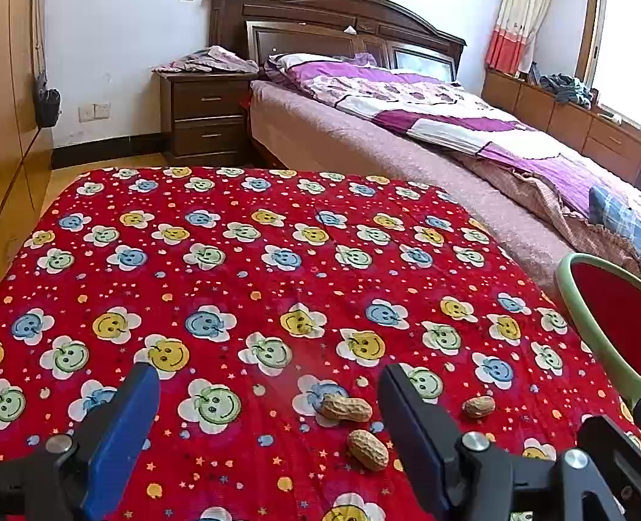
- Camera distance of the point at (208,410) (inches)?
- 8.1 inches.
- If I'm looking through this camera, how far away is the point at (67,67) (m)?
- 1.398 metres.
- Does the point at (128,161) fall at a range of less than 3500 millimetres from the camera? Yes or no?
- Yes.
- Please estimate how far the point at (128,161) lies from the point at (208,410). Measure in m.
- 1.986 metres.
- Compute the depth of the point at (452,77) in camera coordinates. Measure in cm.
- 267.8 centimetres.
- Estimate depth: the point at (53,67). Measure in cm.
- 134.8 centimetres.
